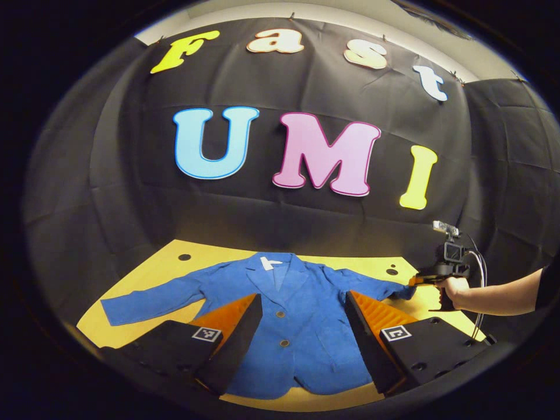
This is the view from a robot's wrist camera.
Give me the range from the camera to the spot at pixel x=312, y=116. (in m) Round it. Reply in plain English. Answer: From the lens, the spot at pixel x=312, y=116 is about 0.51 m away.
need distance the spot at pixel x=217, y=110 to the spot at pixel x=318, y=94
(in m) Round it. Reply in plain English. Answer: Straight-line distance, the spot at pixel x=217, y=110 to the spot at pixel x=318, y=94: 0.33 m.
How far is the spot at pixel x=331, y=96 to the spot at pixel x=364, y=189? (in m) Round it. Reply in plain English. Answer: The actual distance between the spot at pixel x=331, y=96 and the spot at pixel x=364, y=189 is close to 0.39 m.
